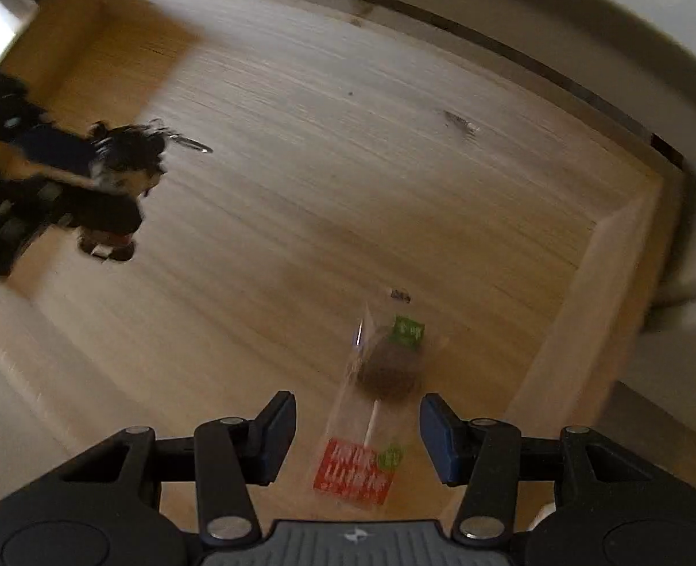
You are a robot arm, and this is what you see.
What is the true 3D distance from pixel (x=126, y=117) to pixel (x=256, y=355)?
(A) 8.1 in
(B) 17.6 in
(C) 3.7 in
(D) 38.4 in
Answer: (A)
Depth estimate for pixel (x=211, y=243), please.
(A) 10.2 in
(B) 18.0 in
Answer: (A)
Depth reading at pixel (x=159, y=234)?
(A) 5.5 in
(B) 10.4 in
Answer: (B)
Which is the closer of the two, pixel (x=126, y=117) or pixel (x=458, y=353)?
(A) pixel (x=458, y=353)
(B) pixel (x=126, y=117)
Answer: (A)
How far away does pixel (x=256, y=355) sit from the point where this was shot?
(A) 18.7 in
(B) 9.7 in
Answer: (B)
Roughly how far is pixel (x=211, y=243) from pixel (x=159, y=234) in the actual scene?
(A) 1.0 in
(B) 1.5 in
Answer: (B)
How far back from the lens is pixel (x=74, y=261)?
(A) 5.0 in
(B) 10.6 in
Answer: (B)
